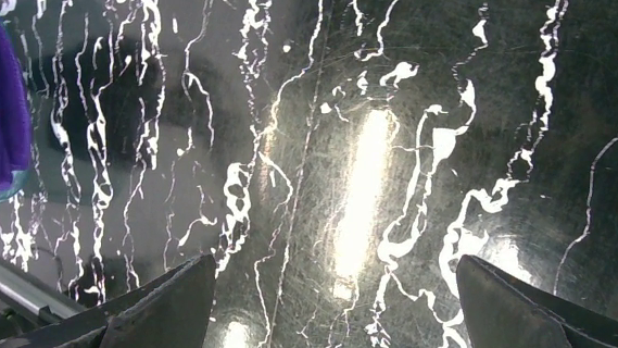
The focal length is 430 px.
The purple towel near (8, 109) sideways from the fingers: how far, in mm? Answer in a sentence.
Seen from the wrist camera, the purple towel near (8, 109) is offset from the fingertips by 301 millimeters left.

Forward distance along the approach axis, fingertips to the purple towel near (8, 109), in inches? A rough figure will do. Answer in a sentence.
The remaining forward travel before the fingers are even with the purple towel near (8, 109) is 9 inches.

